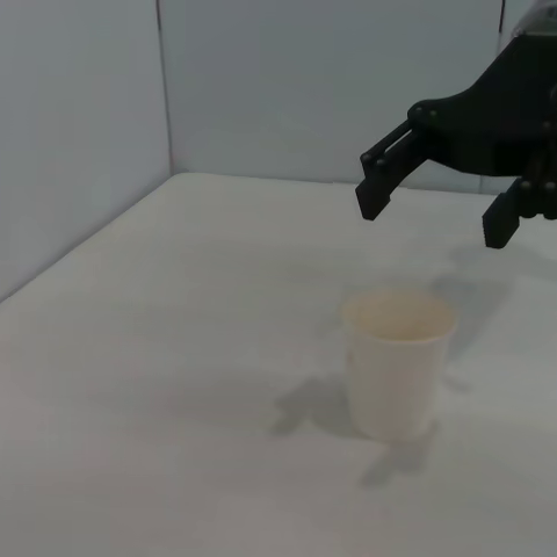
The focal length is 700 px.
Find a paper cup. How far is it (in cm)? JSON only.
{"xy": [397, 363], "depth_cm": 42.1}
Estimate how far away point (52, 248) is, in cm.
69.6
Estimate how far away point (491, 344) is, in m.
0.560
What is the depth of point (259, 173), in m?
0.921
